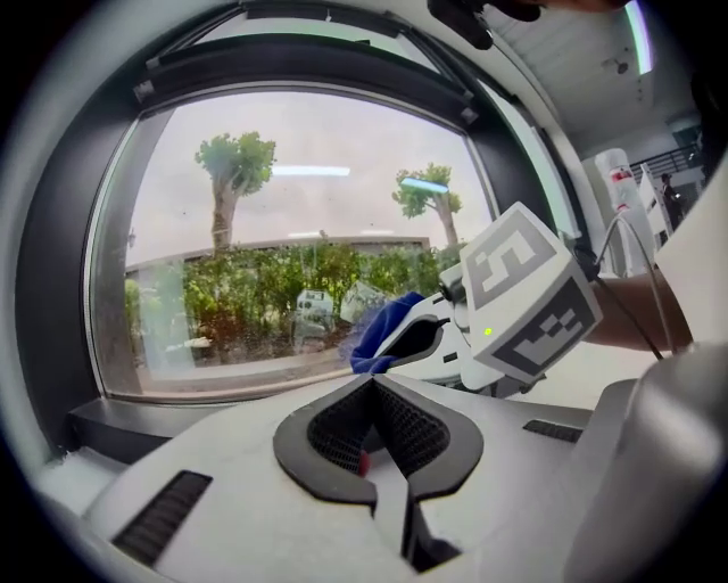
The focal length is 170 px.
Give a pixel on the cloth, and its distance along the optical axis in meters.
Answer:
(381,330), 0.196 meters

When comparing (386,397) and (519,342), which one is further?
(386,397)

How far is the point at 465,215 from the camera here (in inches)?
14.54

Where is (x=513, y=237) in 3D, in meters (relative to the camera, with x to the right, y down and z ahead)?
(0.081, -0.029, 0.079)

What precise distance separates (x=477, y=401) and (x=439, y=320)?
0.09m

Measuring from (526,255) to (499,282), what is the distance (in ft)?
0.06

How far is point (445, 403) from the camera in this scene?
65 mm

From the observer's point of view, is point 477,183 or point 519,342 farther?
point 477,183

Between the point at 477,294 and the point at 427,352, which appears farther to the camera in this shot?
the point at 427,352

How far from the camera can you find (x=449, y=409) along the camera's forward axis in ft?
0.20

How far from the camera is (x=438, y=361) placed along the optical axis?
0.408 feet

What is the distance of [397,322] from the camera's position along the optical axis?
0.19 metres

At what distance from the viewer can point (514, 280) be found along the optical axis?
67 mm

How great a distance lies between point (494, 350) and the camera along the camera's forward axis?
0.210ft

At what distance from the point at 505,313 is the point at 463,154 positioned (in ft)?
1.86

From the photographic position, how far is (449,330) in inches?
5.22

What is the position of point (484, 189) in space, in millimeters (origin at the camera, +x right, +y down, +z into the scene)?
(320, -278, 392)
